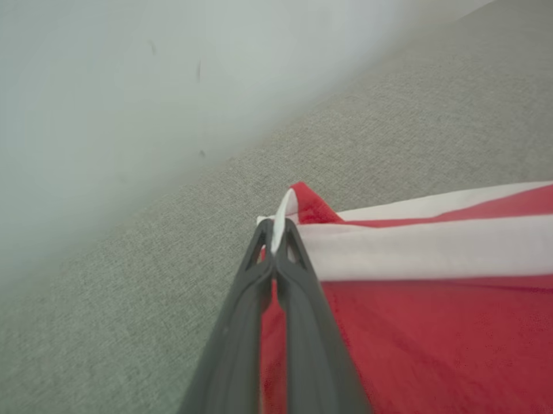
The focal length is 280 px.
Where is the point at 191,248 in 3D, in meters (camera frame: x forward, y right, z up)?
(0.149, -0.046, -0.023)

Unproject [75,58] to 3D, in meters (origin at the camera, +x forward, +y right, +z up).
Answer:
(0.222, -0.163, 0.121)

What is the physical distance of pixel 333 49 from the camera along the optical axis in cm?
39.2

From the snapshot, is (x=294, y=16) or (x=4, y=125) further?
(x=294, y=16)

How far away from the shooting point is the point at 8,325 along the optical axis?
129 millimetres

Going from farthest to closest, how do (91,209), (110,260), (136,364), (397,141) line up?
1. (91,209)
2. (397,141)
3. (110,260)
4. (136,364)

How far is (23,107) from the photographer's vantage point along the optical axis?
216mm

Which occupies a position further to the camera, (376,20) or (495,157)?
(376,20)

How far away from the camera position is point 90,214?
0.29 m

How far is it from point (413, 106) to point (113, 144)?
10.84 inches

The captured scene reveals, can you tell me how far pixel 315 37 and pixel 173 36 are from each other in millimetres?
188

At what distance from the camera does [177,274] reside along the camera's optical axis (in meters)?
0.14

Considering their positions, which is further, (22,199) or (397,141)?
(22,199)

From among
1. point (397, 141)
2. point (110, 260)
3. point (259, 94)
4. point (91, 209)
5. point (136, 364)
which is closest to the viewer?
point (136, 364)

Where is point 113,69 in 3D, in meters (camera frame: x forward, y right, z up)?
(0.243, -0.143, 0.121)

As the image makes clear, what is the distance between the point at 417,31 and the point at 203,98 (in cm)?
41.0

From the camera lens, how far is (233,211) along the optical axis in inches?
6.54

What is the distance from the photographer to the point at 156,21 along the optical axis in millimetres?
246

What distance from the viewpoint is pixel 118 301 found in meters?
0.13

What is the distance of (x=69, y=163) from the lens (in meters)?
0.26

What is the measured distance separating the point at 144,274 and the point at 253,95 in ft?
0.90

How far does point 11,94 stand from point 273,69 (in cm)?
25.9

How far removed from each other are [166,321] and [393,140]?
0.584ft
